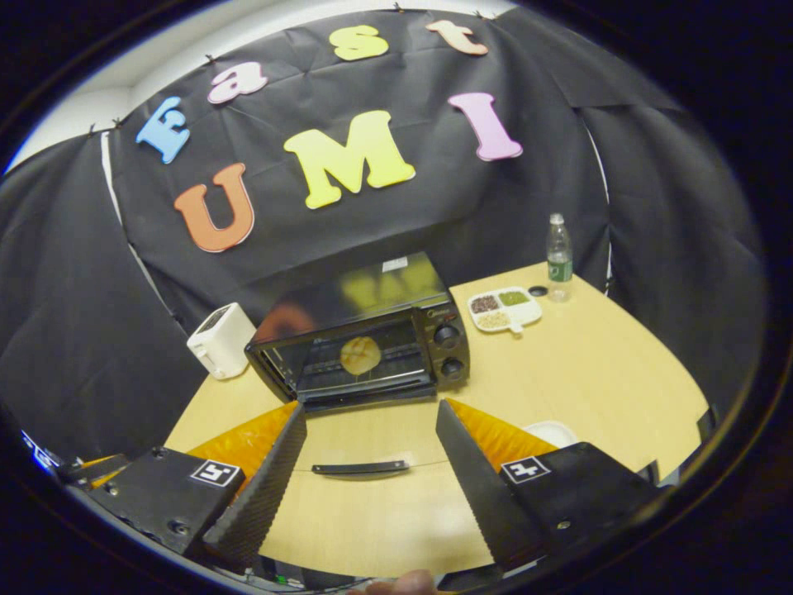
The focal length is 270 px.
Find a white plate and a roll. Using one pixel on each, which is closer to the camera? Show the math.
White plate: pixel (551, 431), depth ≈ 26.9 cm
Roll: pixel (361, 355), depth ≈ 50.2 cm
Comparison: 26.9 < 50.2
Answer: white plate
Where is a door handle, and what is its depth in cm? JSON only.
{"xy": [361, 468], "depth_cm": 31.9}
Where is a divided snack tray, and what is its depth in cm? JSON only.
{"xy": [504, 310], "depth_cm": 53.4}
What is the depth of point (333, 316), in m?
0.416
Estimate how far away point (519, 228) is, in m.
0.749
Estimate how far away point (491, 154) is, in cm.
65.3
